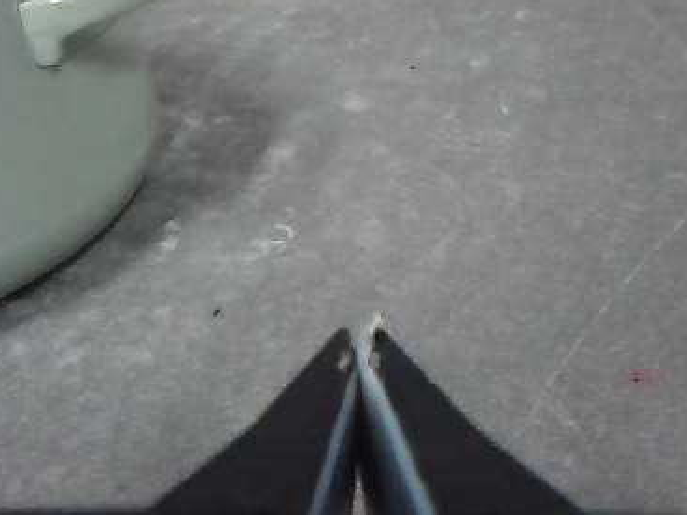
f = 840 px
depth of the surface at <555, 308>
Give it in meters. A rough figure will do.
0.32
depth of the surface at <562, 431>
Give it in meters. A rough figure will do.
0.28
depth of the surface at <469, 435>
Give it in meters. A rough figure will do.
0.10
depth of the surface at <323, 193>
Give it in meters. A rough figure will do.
0.40
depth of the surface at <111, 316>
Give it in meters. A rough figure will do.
0.34
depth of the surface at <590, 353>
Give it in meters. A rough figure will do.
0.30
